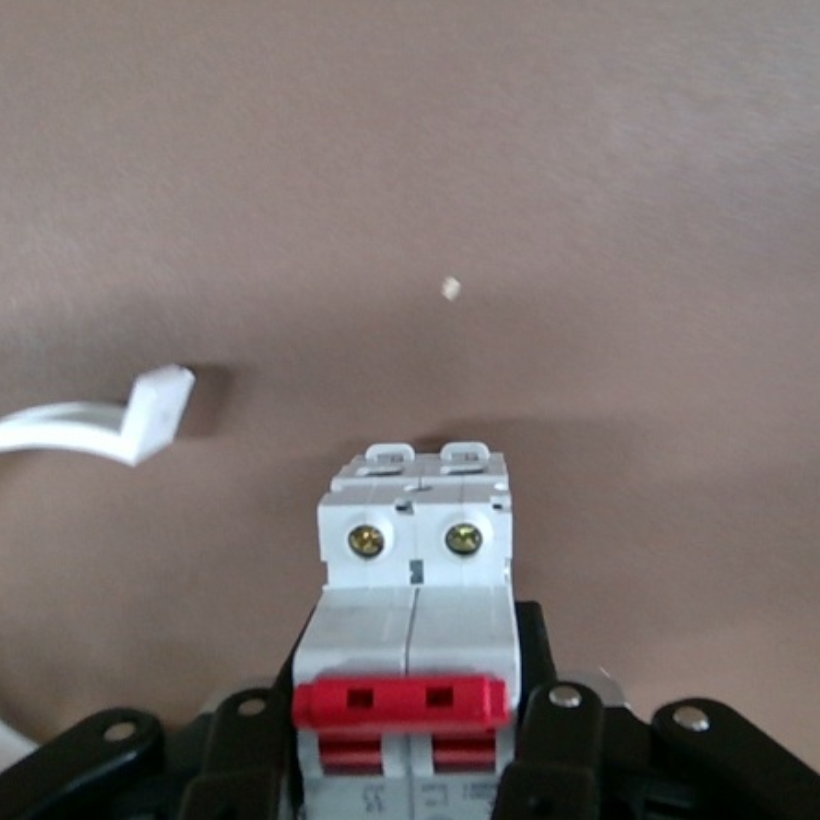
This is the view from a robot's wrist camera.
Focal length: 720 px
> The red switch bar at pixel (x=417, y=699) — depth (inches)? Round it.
around 4 in
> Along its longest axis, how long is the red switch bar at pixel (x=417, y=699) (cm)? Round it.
around 3 cm
